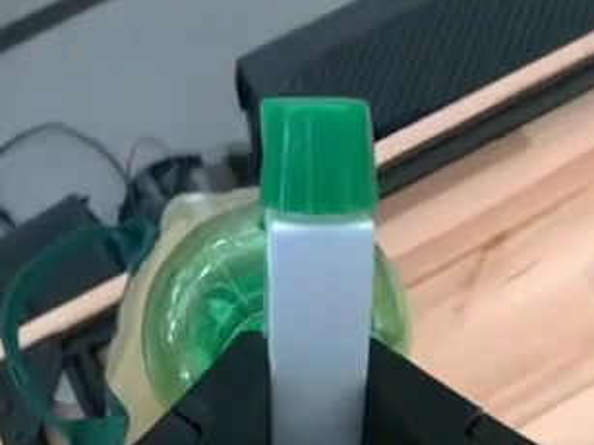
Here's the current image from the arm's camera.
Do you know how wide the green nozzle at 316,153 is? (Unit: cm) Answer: about 1.5cm
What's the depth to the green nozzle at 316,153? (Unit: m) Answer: about 0.082m
